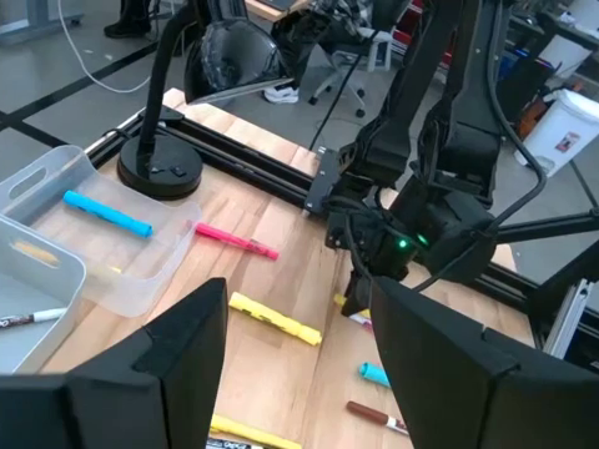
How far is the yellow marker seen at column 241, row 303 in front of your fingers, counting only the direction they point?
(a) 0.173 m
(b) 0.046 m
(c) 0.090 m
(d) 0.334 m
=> (d) 0.334 m
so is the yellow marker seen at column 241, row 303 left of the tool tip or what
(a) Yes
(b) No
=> (a) Yes
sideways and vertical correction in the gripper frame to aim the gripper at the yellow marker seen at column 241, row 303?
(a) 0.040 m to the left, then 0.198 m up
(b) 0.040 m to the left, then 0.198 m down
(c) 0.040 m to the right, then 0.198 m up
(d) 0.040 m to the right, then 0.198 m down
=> (b) 0.040 m to the left, then 0.198 m down
